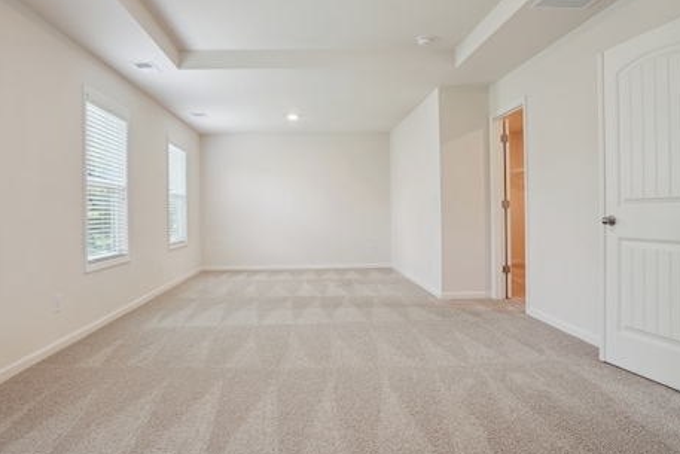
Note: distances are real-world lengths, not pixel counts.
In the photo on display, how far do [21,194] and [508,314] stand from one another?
4.20 meters

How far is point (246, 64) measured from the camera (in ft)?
13.8

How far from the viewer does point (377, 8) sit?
3.36 metres

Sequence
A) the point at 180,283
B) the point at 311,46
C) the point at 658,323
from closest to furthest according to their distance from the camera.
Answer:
the point at 658,323, the point at 311,46, the point at 180,283

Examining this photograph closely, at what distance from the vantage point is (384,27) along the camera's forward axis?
12.3ft

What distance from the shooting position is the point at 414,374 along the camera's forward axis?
2715 millimetres

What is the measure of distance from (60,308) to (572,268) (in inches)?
162

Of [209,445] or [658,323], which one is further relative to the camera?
[658,323]

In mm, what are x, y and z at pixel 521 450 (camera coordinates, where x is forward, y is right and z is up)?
(1847, 762, -938)

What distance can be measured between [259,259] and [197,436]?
5.98 metres

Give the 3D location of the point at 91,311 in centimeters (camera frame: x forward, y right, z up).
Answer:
(376, -222, -75)

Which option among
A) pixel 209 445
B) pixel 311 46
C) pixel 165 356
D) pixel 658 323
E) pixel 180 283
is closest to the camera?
pixel 209 445

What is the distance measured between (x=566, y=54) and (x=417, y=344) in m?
2.69

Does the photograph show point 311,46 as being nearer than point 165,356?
No

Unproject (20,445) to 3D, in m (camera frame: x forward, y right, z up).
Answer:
(1.88, -1.42, -0.97)

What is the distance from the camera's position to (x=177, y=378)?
2666 millimetres

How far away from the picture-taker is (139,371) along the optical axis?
279 cm

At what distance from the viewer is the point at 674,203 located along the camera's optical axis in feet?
7.91

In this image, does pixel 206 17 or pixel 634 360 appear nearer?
pixel 634 360

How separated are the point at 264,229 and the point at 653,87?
6.35 m

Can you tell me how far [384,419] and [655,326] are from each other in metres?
1.72

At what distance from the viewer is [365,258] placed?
7988 millimetres

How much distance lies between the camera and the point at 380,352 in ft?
10.3
